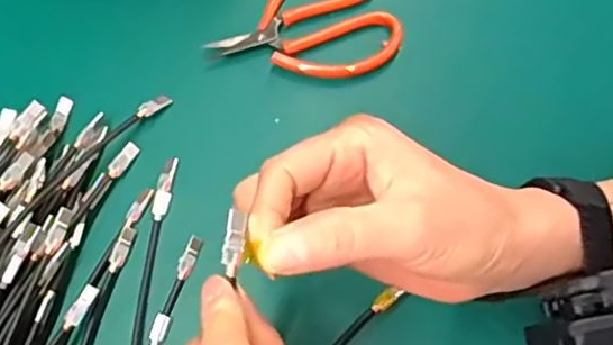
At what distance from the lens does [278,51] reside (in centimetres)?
41.6

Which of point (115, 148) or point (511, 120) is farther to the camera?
point (511, 120)

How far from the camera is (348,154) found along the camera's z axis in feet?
0.880

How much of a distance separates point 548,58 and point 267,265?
27.2 cm

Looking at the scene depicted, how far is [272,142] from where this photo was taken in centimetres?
41.2

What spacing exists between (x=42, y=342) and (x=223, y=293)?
6.41 inches

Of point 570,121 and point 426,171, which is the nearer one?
point 426,171

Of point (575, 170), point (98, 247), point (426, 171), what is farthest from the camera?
point (575, 170)

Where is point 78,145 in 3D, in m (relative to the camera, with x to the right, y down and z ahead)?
(-0.127, -0.015, 0.385)

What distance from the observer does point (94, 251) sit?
377mm

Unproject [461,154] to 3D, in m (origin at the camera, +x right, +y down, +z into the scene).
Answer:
(0.093, -0.011, 0.426)

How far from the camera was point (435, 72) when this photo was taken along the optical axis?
432 millimetres

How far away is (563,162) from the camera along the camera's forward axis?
0.420 meters

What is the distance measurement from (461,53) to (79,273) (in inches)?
10.24

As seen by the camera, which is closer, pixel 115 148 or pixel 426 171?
pixel 426 171

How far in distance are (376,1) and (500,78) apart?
0.089 m

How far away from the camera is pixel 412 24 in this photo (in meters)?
0.435

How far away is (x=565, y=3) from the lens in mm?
448

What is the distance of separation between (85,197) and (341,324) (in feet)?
0.506

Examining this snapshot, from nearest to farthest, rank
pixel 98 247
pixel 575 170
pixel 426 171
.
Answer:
pixel 426 171 < pixel 98 247 < pixel 575 170

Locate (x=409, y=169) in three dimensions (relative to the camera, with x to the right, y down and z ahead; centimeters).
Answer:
(3.8, -0.1, 26.6)

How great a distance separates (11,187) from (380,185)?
0.678 ft

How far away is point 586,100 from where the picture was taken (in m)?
0.430
